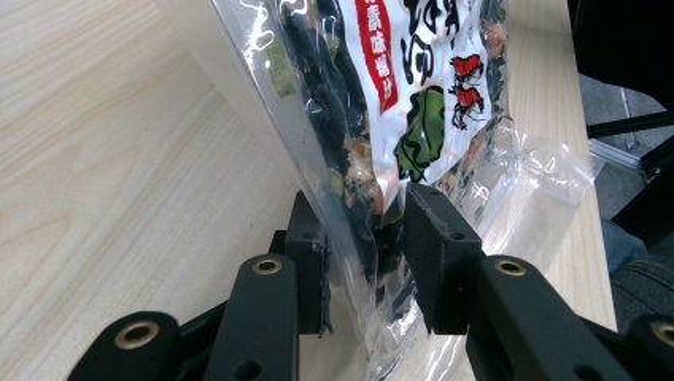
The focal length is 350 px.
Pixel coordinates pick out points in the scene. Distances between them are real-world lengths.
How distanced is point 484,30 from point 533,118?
0.439 ft

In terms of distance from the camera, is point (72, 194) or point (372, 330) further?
point (72, 194)

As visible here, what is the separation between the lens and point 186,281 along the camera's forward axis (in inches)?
5.16

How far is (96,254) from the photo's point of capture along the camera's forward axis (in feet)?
0.426

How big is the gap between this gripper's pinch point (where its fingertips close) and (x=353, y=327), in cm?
4.1

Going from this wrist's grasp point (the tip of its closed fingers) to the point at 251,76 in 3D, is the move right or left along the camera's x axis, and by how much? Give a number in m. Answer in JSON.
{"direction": "left", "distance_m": 0.028}

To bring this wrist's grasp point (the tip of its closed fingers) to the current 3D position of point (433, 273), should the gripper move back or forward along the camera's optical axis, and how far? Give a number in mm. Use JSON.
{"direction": "back", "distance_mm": 33}

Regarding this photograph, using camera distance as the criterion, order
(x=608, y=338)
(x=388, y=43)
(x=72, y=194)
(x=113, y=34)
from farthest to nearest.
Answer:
(x=113, y=34) → (x=72, y=194) → (x=388, y=43) → (x=608, y=338)

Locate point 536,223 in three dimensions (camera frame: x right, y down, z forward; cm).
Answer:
(10.8, 1.8, 18.3)

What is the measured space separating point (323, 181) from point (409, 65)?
40mm

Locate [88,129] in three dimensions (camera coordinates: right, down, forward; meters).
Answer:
(-0.116, -0.028, 0.160)

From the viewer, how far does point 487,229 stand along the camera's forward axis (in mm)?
174

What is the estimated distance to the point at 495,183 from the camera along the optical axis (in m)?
0.192

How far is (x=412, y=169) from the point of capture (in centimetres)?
10.2

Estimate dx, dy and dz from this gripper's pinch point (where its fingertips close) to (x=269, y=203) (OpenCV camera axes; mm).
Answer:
(-41, 0, 45)

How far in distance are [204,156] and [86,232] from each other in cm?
5.7

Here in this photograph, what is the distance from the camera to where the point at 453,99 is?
11.5 cm

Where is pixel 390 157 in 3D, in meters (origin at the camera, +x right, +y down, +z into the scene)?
(0.015, -0.009, 0.094)

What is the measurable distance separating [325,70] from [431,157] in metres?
0.049

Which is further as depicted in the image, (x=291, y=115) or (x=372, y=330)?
(x=372, y=330)

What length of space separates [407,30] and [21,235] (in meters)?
0.154

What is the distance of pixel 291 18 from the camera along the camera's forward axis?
75 millimetres

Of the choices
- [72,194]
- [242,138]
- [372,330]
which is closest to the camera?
[372,330]

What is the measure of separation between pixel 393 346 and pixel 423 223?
5.3cm

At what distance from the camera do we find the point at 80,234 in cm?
13.3

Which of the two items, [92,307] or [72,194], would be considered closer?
[92,307]

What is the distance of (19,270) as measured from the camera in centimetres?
12.2
